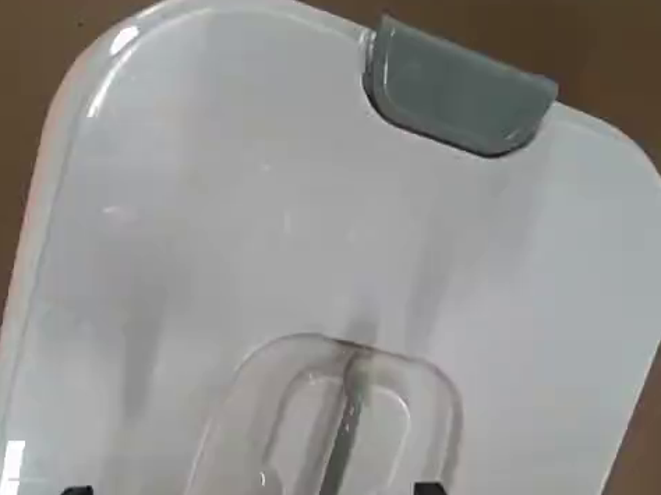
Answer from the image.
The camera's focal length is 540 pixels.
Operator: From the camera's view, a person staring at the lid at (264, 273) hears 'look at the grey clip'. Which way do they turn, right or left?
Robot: Right.
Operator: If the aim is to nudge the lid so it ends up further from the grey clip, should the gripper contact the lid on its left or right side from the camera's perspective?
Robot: Right.
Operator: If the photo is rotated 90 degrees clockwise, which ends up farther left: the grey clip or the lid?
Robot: The lid.
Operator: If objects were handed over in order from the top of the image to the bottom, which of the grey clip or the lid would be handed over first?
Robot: The grey clip.
